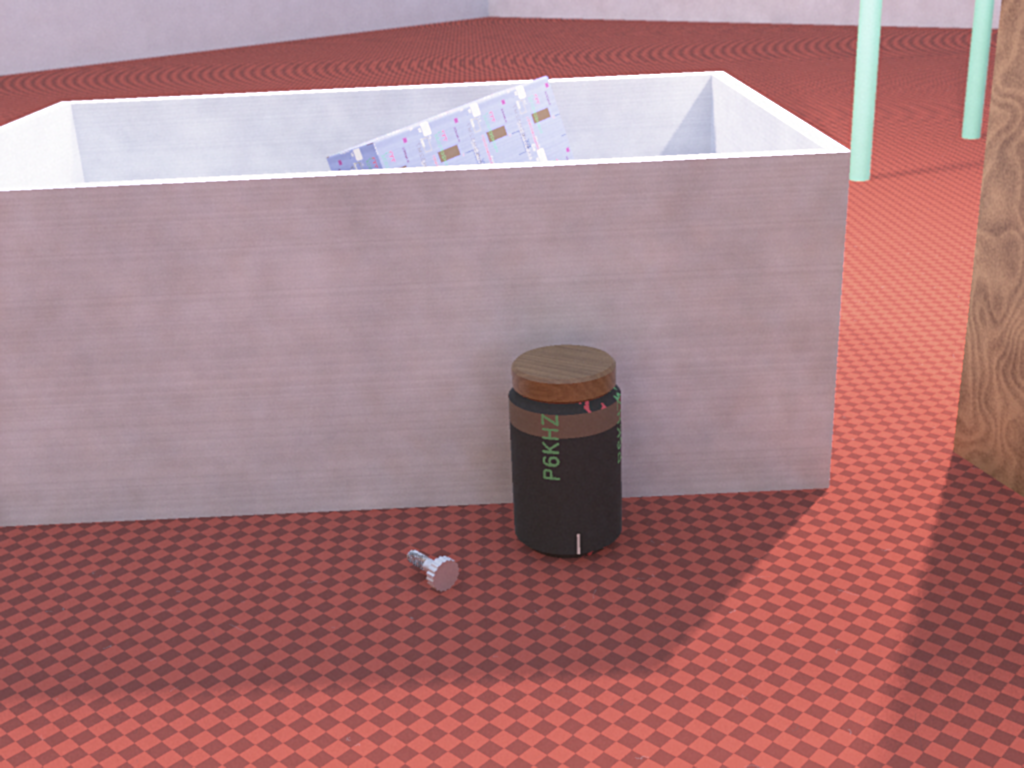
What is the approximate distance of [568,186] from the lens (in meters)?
0.683

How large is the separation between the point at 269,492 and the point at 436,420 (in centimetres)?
12.1

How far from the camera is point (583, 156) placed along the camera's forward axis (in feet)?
3.492

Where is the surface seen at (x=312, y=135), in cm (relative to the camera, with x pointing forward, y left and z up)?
(105.3, 18.1, 22.6)

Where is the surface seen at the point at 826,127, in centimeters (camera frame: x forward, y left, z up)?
(202.5, -55.0, 44.9)

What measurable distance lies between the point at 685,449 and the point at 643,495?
1.65 inches

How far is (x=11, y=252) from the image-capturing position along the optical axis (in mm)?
691

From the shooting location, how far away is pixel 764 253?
0.700 meters

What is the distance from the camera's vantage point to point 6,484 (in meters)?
0.747

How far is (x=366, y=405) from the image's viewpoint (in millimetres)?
732

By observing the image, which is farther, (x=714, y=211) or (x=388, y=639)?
(x=714, y=211)

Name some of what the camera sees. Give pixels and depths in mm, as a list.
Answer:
- bolt [436, 570]: 652 mm

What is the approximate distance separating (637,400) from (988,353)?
23.2 cm

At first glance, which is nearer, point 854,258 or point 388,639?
point 388,639

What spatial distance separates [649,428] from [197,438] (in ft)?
0.947

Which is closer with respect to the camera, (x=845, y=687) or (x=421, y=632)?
(x=845, y=687)

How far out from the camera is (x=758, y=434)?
744 millimetres

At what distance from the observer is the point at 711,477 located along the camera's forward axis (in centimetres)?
75.5
